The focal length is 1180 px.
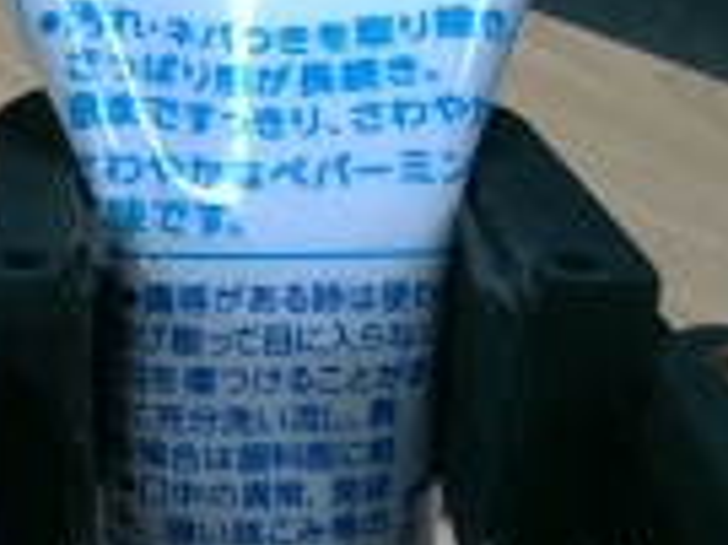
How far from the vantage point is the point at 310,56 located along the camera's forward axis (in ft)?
0.27

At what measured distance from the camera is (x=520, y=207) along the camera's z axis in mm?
87

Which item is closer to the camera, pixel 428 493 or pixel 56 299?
pixel 56 299

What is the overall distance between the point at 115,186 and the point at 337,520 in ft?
0.10

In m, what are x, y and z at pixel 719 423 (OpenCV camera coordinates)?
(0.020, 0.008, 0.073)

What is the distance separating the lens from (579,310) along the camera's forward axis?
0.259ft

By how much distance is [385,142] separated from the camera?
0.281ft

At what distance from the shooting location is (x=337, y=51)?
0.275 ft

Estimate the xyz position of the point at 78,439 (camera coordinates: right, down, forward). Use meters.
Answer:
(-0.019, 0.011, 0.079)

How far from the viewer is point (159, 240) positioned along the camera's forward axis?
8.4 centimetres

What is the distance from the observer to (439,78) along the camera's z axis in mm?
86

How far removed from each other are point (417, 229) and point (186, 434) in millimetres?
23

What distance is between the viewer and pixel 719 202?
37.1cm

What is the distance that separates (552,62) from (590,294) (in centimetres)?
33.6

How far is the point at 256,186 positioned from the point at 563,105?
32.0 centimetres

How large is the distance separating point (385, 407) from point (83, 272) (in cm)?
2.5

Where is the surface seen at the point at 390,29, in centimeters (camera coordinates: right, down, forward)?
(0.2, -1.7, 8.5)

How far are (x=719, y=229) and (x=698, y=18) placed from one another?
111.3 centimetres

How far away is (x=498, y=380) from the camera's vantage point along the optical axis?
0.273ft
